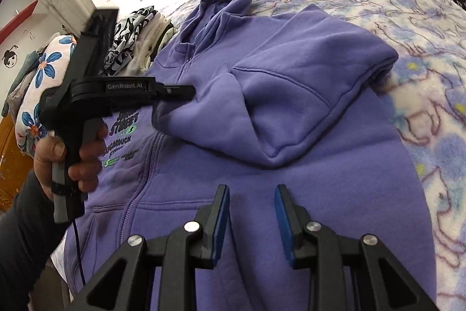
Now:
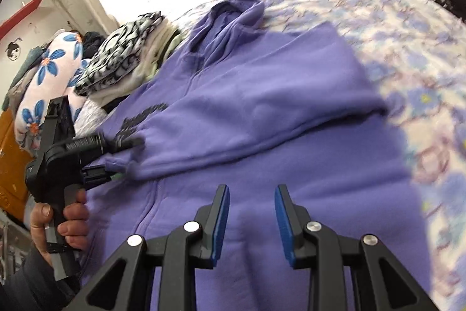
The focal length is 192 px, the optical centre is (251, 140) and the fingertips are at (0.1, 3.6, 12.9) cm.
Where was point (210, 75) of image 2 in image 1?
[201, 61]
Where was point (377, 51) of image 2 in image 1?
[363, 26]
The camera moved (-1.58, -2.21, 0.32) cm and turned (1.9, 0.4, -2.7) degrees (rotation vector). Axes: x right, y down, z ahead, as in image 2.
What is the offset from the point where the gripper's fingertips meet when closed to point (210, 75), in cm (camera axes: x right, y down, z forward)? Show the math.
In image 1: (201, 61)
Lens distortion: small
With the camera's turn undone = (201, 61) rotated by (-1.9, -0.4, 2.7) degrees = (204, 66)
Disparity in y = 66 - 75 = -9 px, too small to triangulate
Estimated depth: about 31.9 cm
Right of the camera: about -7.3 cm
Down from the camera: about -11.4 cm
Offset = (right, down, depth) - fingertips = (-7.3, -11.4, 31.9) - (0.1, 3.6, 12.9) = (-7.4, -15.0, 19.0) cm
Would the fingertips close on that exact spot? no
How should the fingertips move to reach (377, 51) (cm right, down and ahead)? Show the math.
In image 1: (363, 26)
Lens distortion: too large to triangulate
Estimated depth: about 22.0 cm
Right of the camera: about 18.9 cm
Down from the camera: about -13.2 cm
Offset = (right, down, depth) - fingertips = (18.9, -13.2, 22.0) - (0.1, 3.6, 12.9) = (18.8, -16.8, 9.1) cm
Would the fingertips close on that exact spot? no
